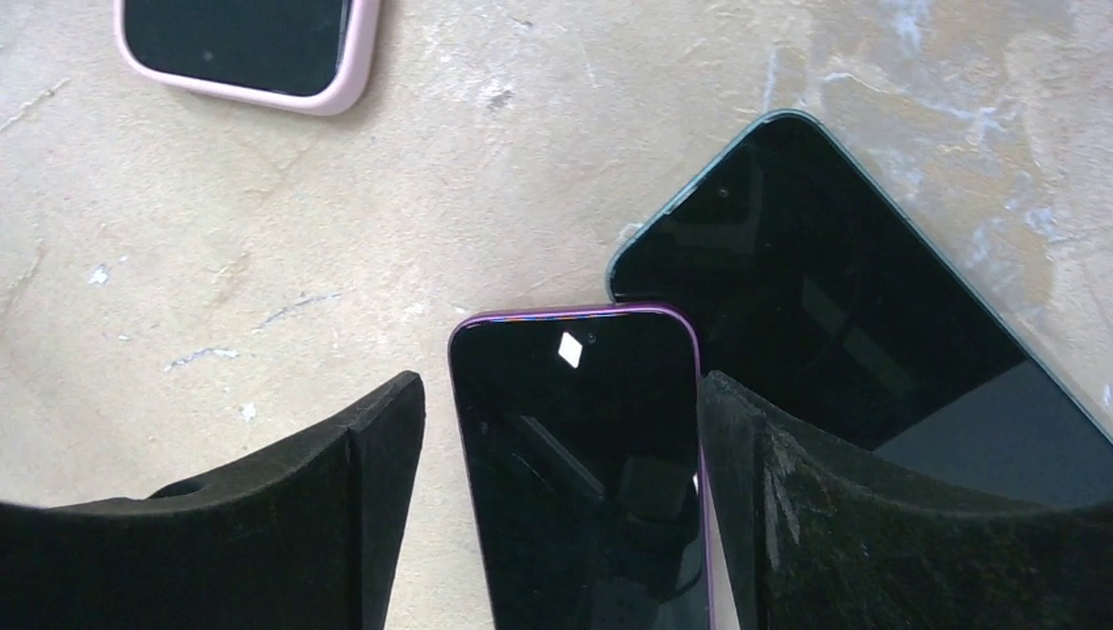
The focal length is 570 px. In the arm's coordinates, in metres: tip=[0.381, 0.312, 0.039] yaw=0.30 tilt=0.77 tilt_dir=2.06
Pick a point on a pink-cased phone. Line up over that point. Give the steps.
Pink-cased phone: pixel (604, 309)
Spot straight below the gripper: (568, 372)
Error right in the picture ≈ 0.010 m
Error up in the picture ≈ 0.018 m
Picture right, in the arm's axes = (cos(yaw), sin(yaw)) = (cos(0.30), sin(0.30)) = (0.955, 0.296)
Picture up, in the arm's axes = (-sin(yaw), cos(yaw)) = (-0.296, 0.955)
Move = error right × picture right + error up × picture up = 0.010 × (0.955, 0.296) + 0.018 × (-0.296, 0.955) = (0.004, 0.020) m
Target = tip + move = (0.381, 0.312) + (0.004, 0.020) = (0.385, 0.332) m
Length of the move = √(0.004² + 0.020²) = 0.02040 m
Already lined up (within 0.02 m)? 0.02040 ≥ 0.02, so no
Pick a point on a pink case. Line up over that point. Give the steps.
Pink case: pixel (337, 97)
Spot straight below the gripper: (568, 372)
Error right in the picture ≈ -0.065 m
Error up in the picture ≈ 0.077 m
Picture right, in the arm's axes = (cos(yaw), sin(yaw)) = (cos(0.30), sin(0.30)) = (0.955, 0.296)
Picture up, in the arm's axes = (-sin(yaw), cos(yaw)) = (-0.296, 0.955)
Move = error right × picture right + error up × picture up = -0.065 × (0.955, 0.296) + 0.077 × (-0.296, 0.955) = (-0.085, 0.054) m
Target = tip + move = (0.381, 0.312) + (-0.085, 0.054) = (0.296, 0.366) m
Length of the move = √((-0.085)² + 0.054²) = 0.101 m
Already lined up (within 0.02 m)? 0.101 ≥ 0.02, so no
